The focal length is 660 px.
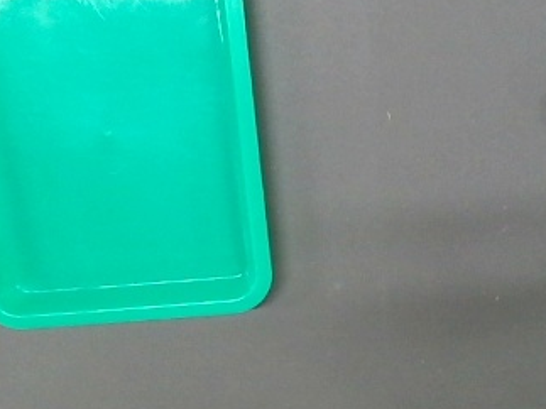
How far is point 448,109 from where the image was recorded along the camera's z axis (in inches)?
21.72

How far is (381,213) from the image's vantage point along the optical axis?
1.894 ft

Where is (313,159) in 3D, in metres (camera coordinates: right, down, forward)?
(0.036, -0.038, 0.571)

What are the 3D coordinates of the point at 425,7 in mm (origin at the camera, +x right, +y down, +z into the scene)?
(125, -161, 534)

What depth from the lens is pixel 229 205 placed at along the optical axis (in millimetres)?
585

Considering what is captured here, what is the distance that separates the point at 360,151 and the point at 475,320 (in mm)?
192

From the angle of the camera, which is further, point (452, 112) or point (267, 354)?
point (267, 354)

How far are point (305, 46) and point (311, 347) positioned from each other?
0.895 ft

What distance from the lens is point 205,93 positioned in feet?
1.851

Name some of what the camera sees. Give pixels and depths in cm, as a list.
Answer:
- green tray (92,110): 57.5 cm

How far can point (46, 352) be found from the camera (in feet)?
2.079

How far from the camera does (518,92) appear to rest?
0.544 meters

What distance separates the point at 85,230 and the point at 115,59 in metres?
0.153

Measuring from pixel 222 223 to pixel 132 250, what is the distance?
0.282ft

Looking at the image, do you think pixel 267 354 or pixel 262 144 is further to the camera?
pixel 267 354

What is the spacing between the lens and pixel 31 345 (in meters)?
0.633

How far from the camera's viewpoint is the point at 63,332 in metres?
0.627
